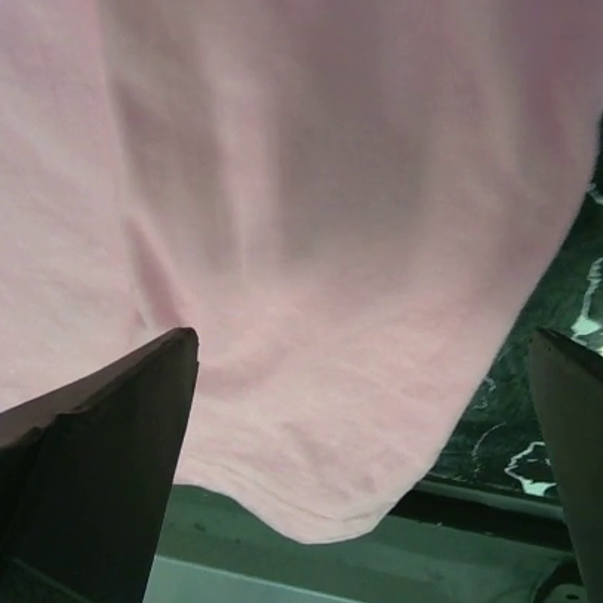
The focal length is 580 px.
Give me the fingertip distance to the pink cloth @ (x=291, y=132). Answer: 0.055 meters
